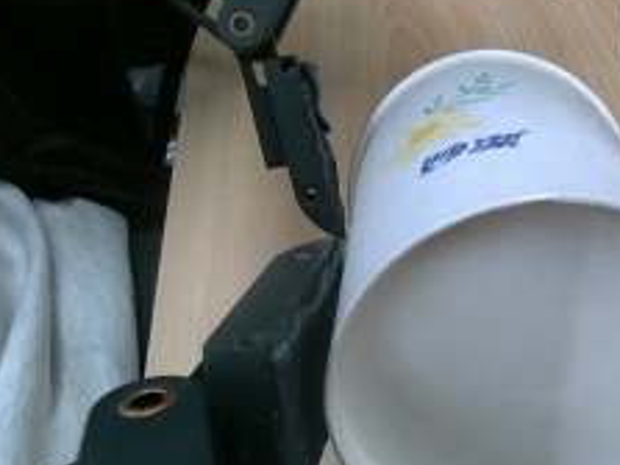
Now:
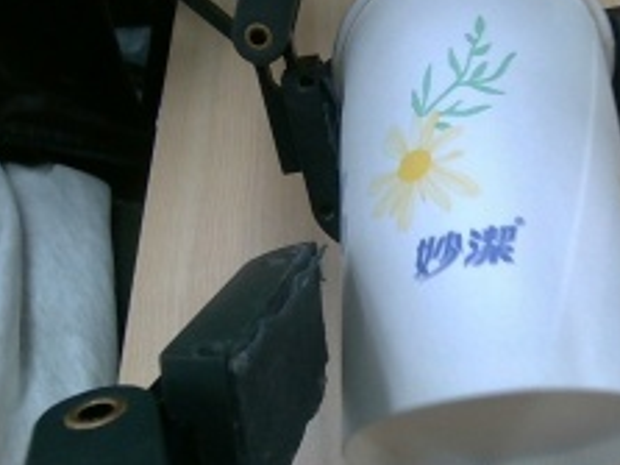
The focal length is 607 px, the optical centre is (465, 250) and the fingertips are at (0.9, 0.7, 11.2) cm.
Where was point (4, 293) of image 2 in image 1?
[37, 314]
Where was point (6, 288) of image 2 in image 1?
[39, 309]
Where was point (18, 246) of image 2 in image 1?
[47, 272]
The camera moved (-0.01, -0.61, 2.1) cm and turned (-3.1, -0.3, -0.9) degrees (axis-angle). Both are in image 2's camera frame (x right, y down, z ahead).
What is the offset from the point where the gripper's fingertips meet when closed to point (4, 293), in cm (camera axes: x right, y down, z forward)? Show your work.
Same point in image 1: (37, 314)
Lens distortion: small
With the camera's turn undone = (37, 314) rotated by (3.1, 0.3, 0.9) degrees = (43, 274)
Parallax in x = 43 - 4 = 39 px
Pixels from centre = 43 - 465 = -422 px
Depth = (focal length * move right - pixels from centre * move ahead) / parallax = (607 * (-0.01) - (-422) * 2.1) / 39 = (-6.07 - (-886.2)) / 39 = 880.13 / 39 = 22.6 cm
Right of the camera: about -17.4 cm
Down from the camera: about 1.6 cm
From the fingertips = (right, down, depth) - fingertips = (-17.4, 1.6, 22.6) - (0.9, 0.7, 11.2) = (-18.3, 0.9, 11.4) cm
Would the fingertips close on that exact spot? no
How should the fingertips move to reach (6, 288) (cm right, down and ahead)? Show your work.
Same point in image 1: (39, 309)
Lens distortion: small
With the camera's turn undone = (39, 309) rotated by (3.1, 0.3, 0.9) degrees = (45, 269)
Parallax in x = 45 - 6 = 39 px
Pixels from centre = 45 - 465 = -420 px
Depth = (focal length * move right - pixels from centre * move ahead) / parallax = (607 * (-0.01) - (-420) * 2.1) / 39 = (-6.07 - (-882)) / 39 = 875.93 / 39 = 22.5 cm
Right of the camera: about -17.2 cm
Down from the camera: about 1.4 cm
From the fingertips = (right, down, depth) - fingertips = (-17.2, 1.4, 22.5) - (0.9, 0.7, 11.2) = (-18.1, 0.7, 11.3) cm
Would the fingertips close on that exact spot? no
